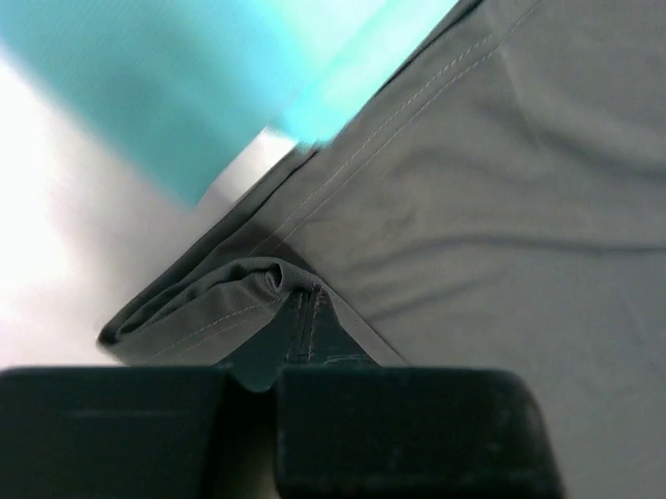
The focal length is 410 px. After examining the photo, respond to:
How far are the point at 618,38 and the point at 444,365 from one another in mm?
182

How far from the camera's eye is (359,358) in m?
0.085

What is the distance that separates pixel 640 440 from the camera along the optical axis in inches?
12.52

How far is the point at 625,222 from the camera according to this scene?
22.4 cm

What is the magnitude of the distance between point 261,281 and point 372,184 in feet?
0.219

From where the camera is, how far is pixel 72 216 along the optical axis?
16.1 centimetres

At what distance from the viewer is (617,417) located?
0.985ft

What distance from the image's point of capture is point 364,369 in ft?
0.115

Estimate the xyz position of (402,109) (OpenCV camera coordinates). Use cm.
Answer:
(3.3, -6.1, 17.4)

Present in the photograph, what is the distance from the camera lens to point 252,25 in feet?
0.336

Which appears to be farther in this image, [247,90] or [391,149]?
[391,149]

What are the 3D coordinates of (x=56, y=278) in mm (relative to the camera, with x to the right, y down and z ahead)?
(-113, 10, 171)

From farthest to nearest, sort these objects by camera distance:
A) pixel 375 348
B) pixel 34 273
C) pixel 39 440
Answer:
pixel 375 348 → pixel 34 273 → pixel 39 440

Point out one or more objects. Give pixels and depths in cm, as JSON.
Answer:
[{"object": "mint-turquoise cotton t-shirt", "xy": [187, 73], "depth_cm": 10.4}]

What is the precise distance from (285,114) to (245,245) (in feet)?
0.255

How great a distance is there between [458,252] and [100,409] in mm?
197

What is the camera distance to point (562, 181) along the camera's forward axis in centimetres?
20.4

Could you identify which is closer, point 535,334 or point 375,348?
point 375,348
